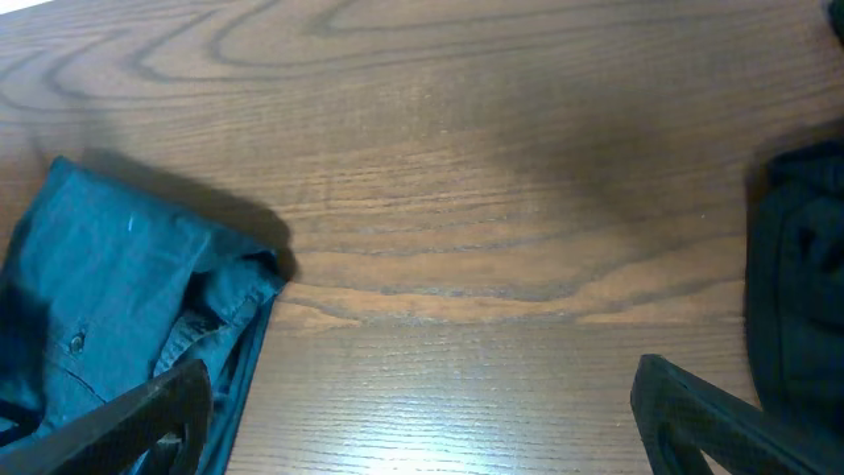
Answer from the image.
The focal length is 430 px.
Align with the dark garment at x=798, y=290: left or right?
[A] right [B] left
A

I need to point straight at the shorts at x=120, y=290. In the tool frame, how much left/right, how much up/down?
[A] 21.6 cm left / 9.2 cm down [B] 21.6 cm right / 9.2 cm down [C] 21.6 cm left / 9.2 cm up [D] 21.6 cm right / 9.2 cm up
A

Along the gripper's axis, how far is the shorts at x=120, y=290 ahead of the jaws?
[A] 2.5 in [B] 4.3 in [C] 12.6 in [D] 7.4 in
D

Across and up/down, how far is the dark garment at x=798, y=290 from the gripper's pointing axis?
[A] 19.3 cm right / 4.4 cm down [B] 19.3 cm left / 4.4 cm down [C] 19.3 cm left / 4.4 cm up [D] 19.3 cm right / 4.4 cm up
A

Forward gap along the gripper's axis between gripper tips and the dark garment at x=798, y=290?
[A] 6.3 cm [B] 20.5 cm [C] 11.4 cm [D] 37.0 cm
C

